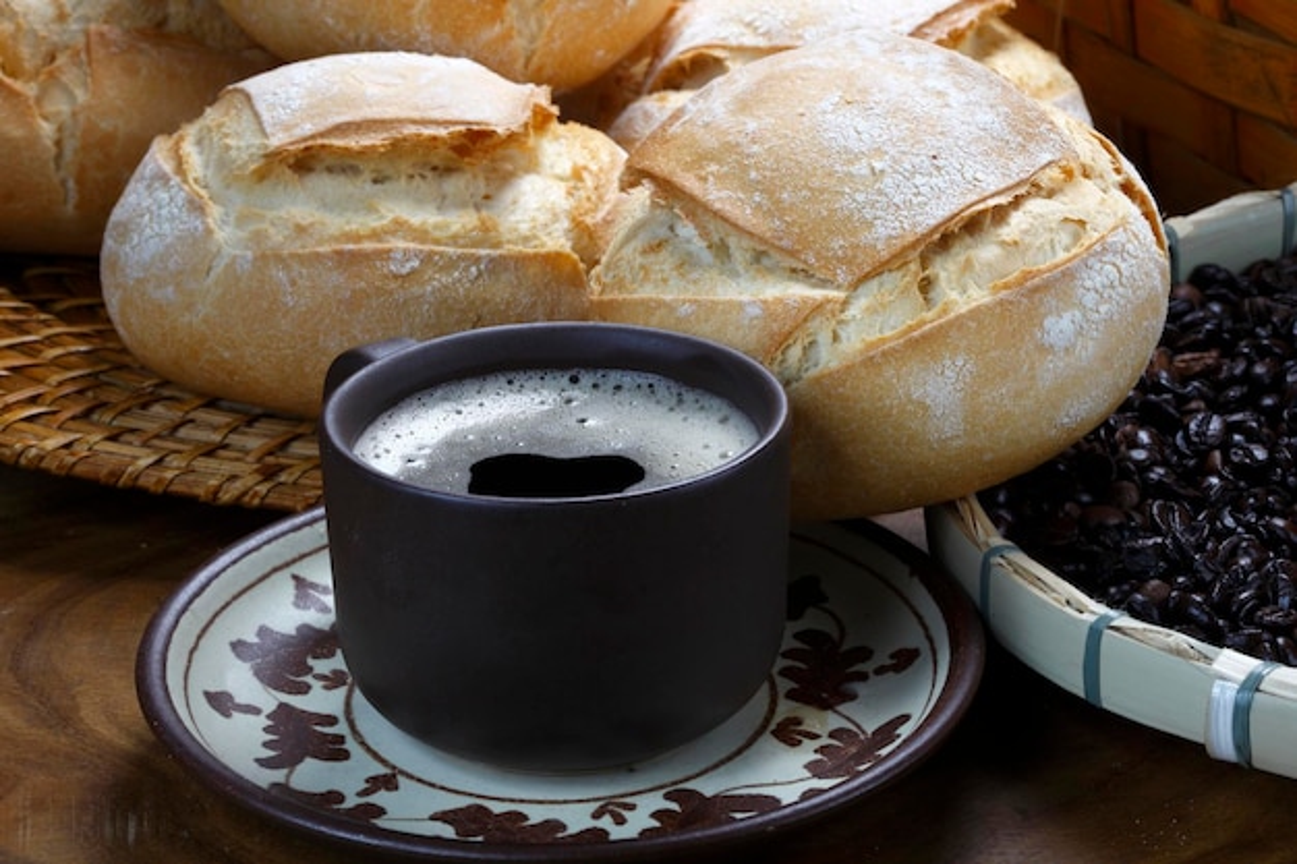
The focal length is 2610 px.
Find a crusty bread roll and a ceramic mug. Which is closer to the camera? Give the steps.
Crusty bread roll: at (894, 262), depth ≈ 50.2 cm
Ceramic mug: at (558, 564), depth ≈ 44.0 cm
Depths: 44.0 < 50.2
Closer: ceramic mug
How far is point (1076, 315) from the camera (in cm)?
51.0
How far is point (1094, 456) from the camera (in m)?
0.542
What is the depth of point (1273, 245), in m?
0.628
